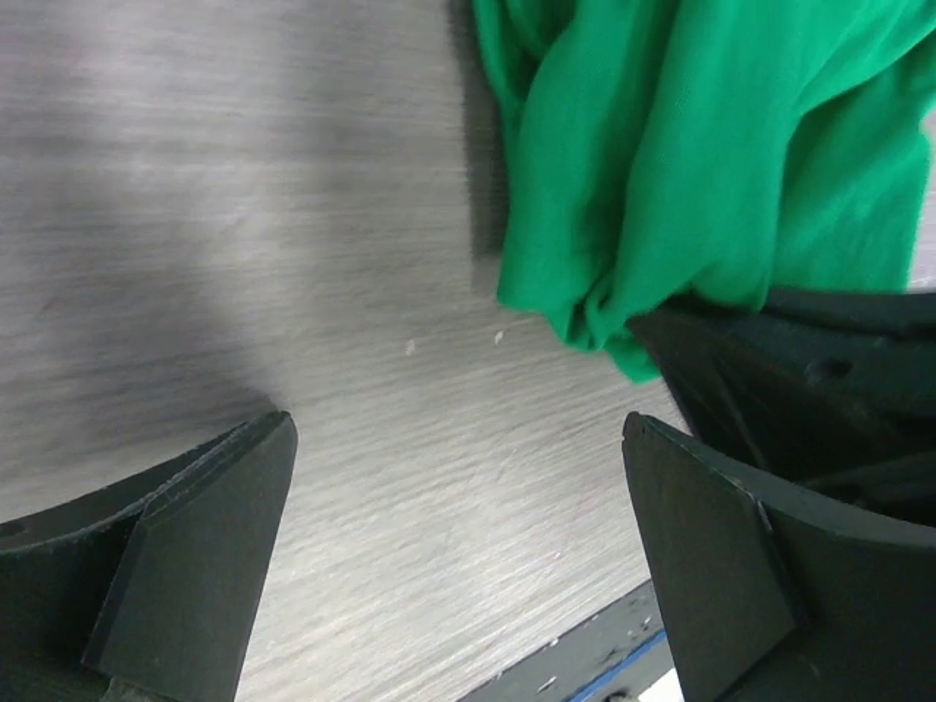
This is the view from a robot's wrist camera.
[request] Left or right: where is the green cloth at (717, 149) relative to the jaws? Tell me briefly.
[reply] Right.
[request] What is the projected distance from the fingertips to the green cloth along the approach direction? Give it in millimeters. Tell me briefly.
[reply] 56 mm ahead.
